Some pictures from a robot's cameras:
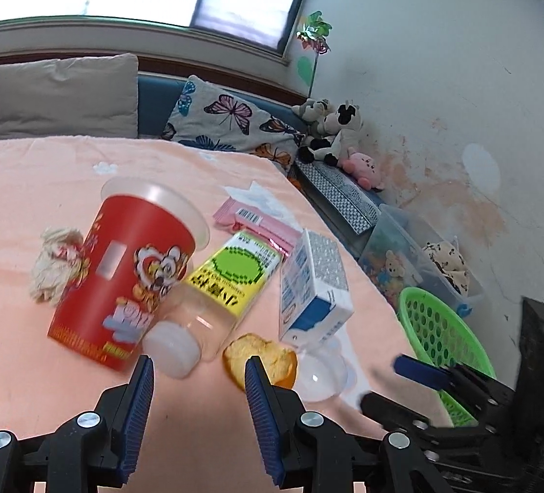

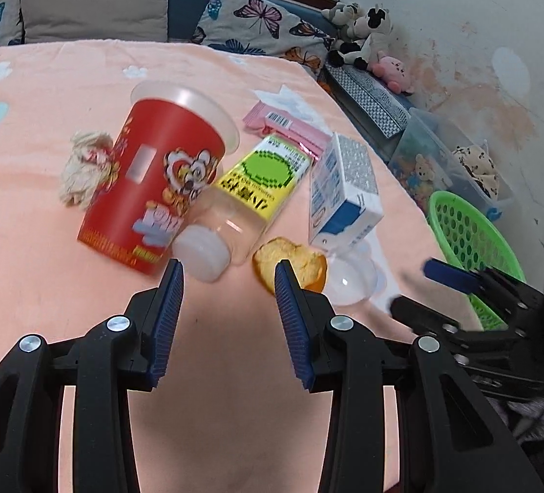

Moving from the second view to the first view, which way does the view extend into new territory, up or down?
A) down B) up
B
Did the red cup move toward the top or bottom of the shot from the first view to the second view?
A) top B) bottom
A
